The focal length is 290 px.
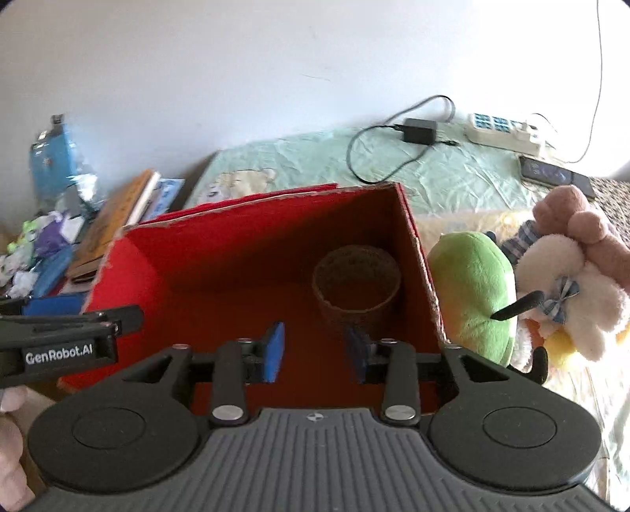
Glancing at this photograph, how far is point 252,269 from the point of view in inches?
12.24

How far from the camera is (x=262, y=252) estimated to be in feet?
0.960

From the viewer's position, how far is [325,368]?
25.9cm

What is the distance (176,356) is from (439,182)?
0.437 metres

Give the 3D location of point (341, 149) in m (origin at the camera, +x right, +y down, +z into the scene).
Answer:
(0.043, -0.197, 0.527)

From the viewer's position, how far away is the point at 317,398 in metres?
0.241

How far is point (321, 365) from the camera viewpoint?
0.860 ft

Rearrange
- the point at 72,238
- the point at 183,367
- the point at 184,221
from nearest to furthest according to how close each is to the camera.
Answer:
the point at 183,367, the point at 184,221, the point at 72,238

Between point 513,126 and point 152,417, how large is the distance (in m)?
0.656

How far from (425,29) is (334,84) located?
21.9cm

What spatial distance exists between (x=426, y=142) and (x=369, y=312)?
399 millimetres

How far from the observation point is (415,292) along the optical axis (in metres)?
0.196

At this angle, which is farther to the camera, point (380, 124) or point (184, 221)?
point (380, 124)

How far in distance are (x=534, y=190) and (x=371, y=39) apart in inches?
15.60

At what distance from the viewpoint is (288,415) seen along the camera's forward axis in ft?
0.181

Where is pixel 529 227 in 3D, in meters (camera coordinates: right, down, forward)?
(0.218, -0.027, 0.244)

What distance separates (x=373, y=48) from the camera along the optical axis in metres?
0.450

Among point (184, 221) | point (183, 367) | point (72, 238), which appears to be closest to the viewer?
point (183, 367)

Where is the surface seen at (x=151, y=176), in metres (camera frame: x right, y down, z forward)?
(-0.355, -0.166, 0.539)

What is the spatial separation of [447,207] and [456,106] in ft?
1.019

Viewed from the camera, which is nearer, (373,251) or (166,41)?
(373,251)

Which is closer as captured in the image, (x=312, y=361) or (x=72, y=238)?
(x=312, y=361)

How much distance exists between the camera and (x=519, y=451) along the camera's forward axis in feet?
0.123
